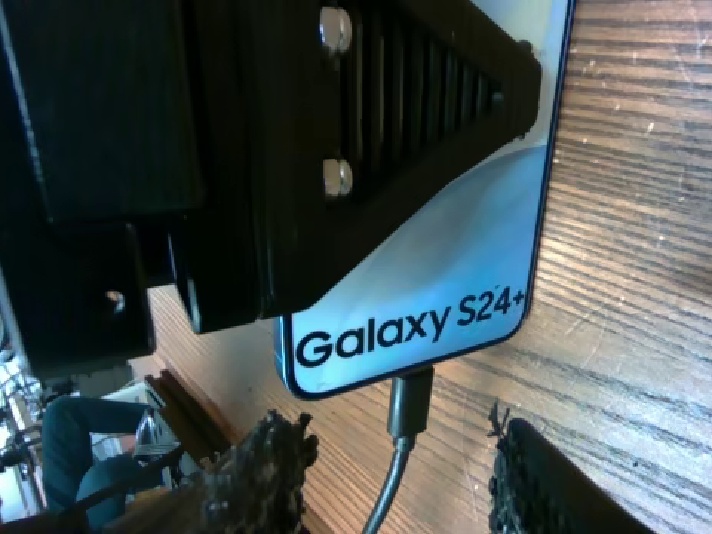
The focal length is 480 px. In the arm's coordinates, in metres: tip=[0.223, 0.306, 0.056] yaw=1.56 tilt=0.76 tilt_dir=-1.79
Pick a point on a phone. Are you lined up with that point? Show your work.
Phone: at (430, 301)
Where the gripper would land, going straight down: (561, 337)
Gap right in the image ≈ -0.019 m
Gap up in the image ≈ 0.016 m
Image right, in the arm's axes = (cos(yaw), sin(yaw)) = (cos(1.56), sin(1.56)) = (0.011, 1.000)
Image up, in the arm's axes = (-sin(yaw), cos(yaw)) = (-1.000, 0.011)
Move = gap right × image right + gap up × image up = -0.019 × (0.011, 1.000) + 0.016 × (-1.000, 0.011) = (-0.016, -0.019) m
Target = tip + move = (0.223, 0.306) + (-0.016, -0.019) = (0.207, 0.287) m
Distance to move = √((-0.016)² + (-0.019)²) = 0.025 m
Lined up (within 0.02 m)? 0.025 ≥ 0.02, so no
